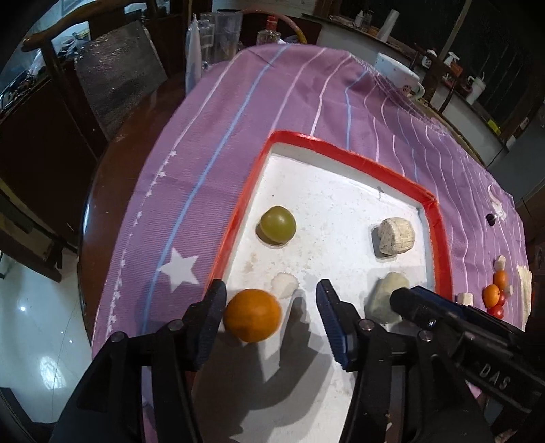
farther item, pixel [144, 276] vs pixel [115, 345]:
pixel [144, 276]
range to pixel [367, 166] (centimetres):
19
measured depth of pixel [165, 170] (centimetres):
17
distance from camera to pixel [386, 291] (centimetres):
14
